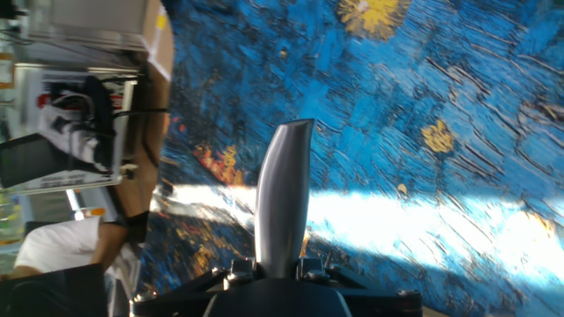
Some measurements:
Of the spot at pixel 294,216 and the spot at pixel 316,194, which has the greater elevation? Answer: The spot at pixel 294,216.
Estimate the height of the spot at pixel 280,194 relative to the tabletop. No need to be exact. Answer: 17 centimetres.
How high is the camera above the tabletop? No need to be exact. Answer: 26 centimetres.
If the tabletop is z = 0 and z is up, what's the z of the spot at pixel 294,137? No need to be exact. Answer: 16 centimetres.
